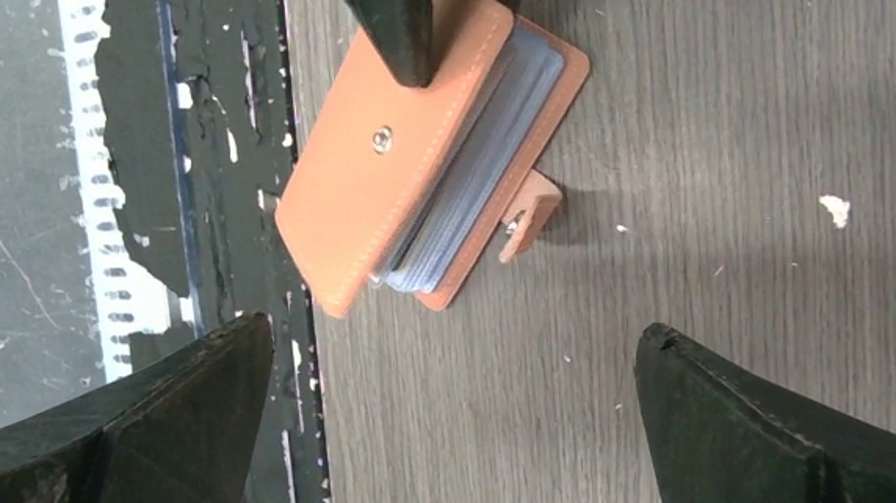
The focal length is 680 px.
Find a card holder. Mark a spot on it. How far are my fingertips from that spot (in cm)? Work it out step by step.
Where the fingertips would meet: at (449, 338), depth: about 14.9 cm
Card holder: at (395, 130), depth: about 20.1 cm
Ahead = object depth - fingertip depth = 20.1 - 14.9 = 5.2 cm
Right of the fingertips: about -1.7 cm
Down from the fingertips: about -5.5 cm
Straight-line distance = sqrt(ahead^2 + right^2 + down^2) = sqrt(5.2^2 + (-1.7)^2 + (-5.5)^2) = 7.8 cm
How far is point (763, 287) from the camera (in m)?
0.207
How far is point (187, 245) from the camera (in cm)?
30.0
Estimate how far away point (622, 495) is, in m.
0.235
